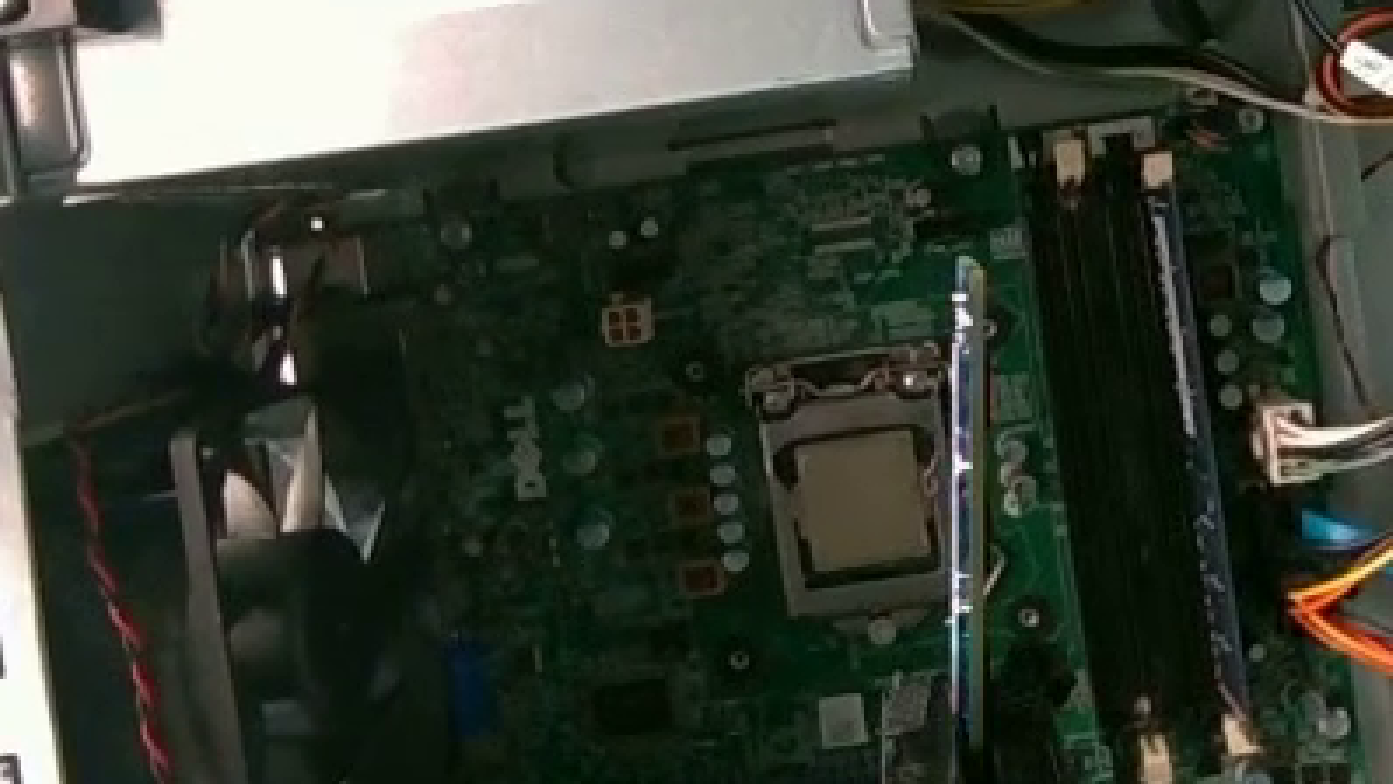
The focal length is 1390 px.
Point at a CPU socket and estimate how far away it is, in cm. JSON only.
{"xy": [845, 421], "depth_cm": 34.9}
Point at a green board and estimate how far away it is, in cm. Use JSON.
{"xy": [589, 334], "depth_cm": 35.3}
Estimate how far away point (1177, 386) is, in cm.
33.7
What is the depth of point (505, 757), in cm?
35.5
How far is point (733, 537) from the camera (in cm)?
34.7
